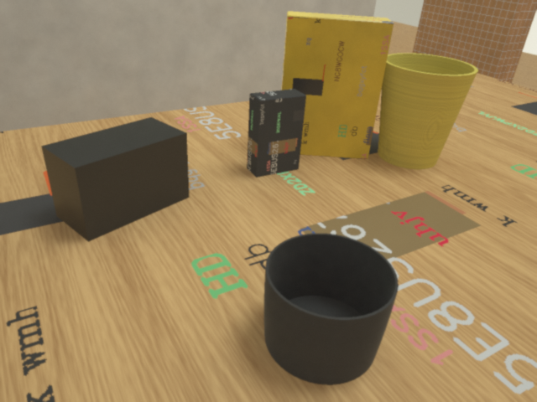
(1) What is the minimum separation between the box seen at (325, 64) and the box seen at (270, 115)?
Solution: around 1.7 cm
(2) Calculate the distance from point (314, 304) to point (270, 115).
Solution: around 18.0 cm
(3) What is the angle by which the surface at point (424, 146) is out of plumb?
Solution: around 8 deg
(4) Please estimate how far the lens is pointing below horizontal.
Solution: around 31 deg
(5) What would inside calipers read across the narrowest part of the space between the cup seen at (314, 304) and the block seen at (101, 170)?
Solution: around 13.4 cm
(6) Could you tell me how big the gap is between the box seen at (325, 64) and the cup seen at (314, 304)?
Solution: around 20.9 cm
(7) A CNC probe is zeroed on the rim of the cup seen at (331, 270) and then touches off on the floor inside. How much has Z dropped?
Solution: around 4.5 cm
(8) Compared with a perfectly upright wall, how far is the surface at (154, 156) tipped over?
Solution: around 0 deg
